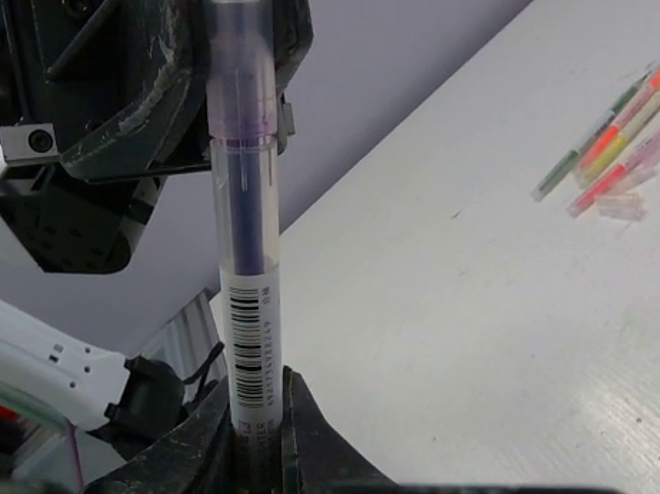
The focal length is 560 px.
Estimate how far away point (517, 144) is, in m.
0.567
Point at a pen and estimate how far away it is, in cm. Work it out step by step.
Position in the image: (573, 156)
Edges: (535, 199), (645, 74)
Size in pixels = sqrt((645 - 535)**2 + (199 - 74)**2) = 167 px
Actual size ~ 15.1 cm
Depth = focal length * actual size / size in pixels = 560 * 15.1 / 167 = 50.6 cm
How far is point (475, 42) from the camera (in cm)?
73.3
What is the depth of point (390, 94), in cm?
74.3
